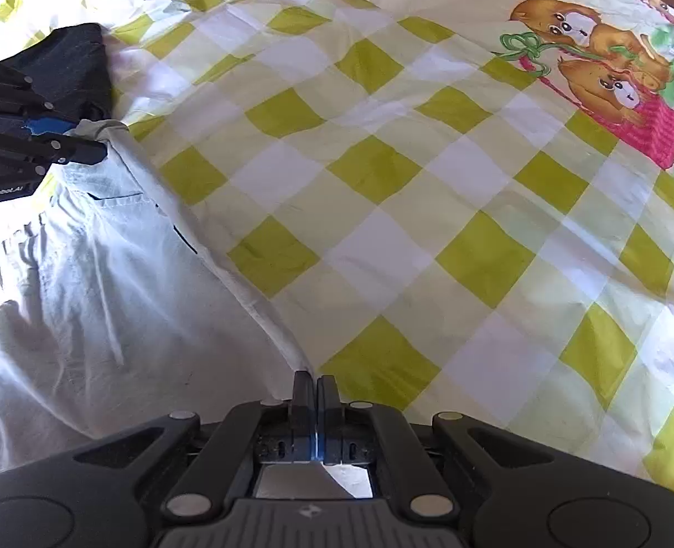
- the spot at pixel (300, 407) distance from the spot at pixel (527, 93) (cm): 41.8
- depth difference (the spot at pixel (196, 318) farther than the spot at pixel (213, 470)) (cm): 21.2
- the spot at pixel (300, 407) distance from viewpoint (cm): 10.2
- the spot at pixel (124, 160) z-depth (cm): 24.8
